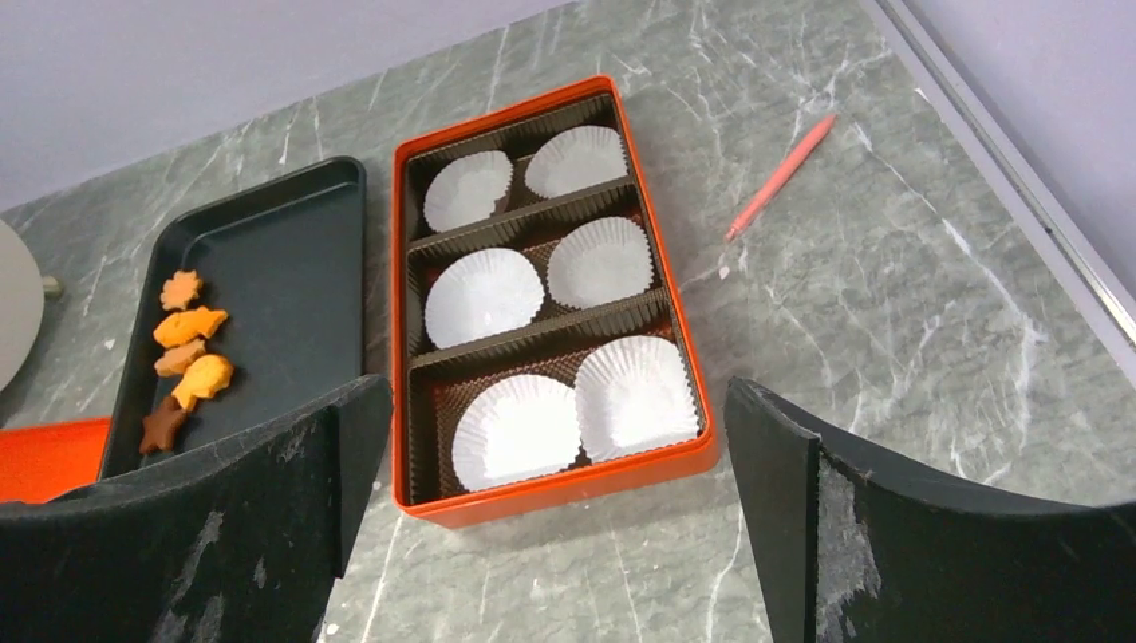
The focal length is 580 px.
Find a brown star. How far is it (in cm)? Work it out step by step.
Location: (164, 421)
Endpoints: (148, 453), (174, 398)
Span in the image = √((174 - 148)² + (453 - 398)²) = 61 px
Actual span ≈ 4.9 cm
Depth = focal length × actual span / span in the image = 580 × 4.9 / 61 = 46.6 cm
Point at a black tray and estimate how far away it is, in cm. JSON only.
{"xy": [269, 241], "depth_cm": 58.0}
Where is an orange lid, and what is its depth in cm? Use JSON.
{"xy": [52, 452], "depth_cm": 52.0}
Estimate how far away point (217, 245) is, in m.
0.60
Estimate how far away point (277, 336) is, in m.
0.52
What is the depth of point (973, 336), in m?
0.37
